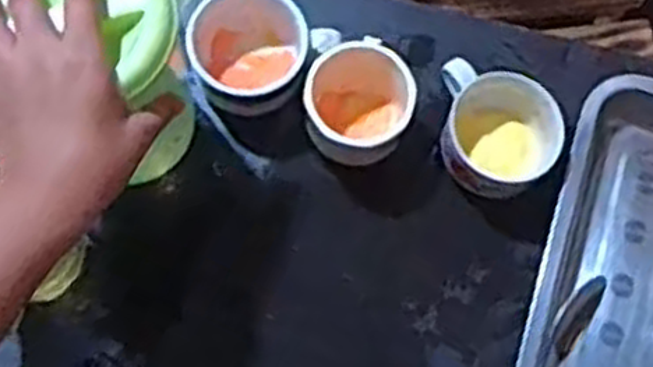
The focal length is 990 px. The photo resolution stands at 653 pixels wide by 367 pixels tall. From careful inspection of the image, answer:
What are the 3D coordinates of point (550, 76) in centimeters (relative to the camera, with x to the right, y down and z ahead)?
(17.9, -8.6, 78.3)

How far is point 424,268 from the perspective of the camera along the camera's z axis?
0.745m

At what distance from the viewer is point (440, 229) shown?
2.457ft

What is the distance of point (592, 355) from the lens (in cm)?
72.8

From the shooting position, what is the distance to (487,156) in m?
0.735

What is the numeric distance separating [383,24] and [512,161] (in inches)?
6.14

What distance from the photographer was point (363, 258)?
2.435 ft

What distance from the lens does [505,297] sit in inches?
29.06

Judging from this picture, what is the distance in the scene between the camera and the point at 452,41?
79.3 cm

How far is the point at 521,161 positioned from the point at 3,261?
388mm

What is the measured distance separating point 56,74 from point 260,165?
0.255 metres

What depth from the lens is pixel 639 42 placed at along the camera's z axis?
92.9 cm

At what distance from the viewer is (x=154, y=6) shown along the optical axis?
1.862ft

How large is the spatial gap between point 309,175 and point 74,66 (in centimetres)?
25.7

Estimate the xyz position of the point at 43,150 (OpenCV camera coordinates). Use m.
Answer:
(-0.147, -0.018, 0.522)

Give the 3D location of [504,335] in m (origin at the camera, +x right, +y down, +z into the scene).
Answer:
(0.130, 0.110, 0.732)
